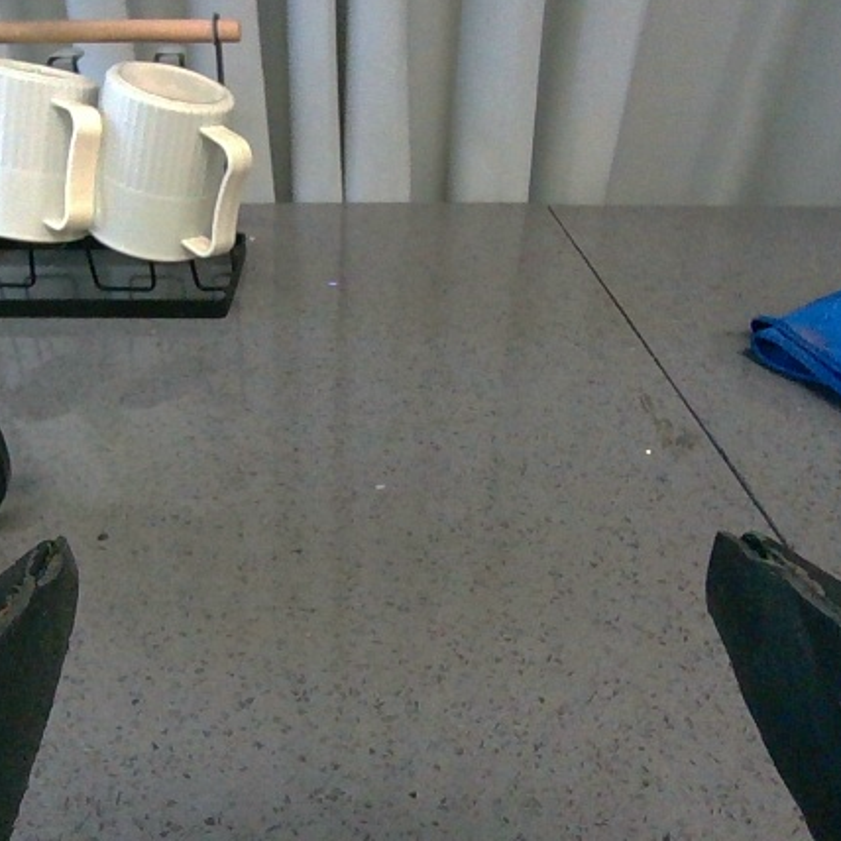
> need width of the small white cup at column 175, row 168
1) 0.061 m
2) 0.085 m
2) 0.085 m
